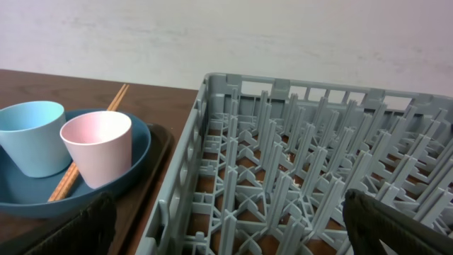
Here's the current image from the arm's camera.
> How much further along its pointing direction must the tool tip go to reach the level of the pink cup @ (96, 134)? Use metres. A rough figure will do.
0.20
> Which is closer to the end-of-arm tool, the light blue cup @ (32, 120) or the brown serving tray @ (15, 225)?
brown serving tray
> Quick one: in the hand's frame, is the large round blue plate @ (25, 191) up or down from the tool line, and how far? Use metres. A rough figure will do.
0.12 down
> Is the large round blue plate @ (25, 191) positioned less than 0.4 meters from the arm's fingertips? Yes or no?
yes
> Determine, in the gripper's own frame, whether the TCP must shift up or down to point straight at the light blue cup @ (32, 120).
down
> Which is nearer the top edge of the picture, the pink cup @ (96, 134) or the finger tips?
the pink cup @ (96, 134)
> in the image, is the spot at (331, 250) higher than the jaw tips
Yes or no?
no
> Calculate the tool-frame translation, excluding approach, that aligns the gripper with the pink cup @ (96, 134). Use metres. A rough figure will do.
0.17 to the left; 0.06 down
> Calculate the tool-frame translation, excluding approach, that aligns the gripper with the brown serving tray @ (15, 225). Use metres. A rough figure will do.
0.23 to the left; 0.13 down
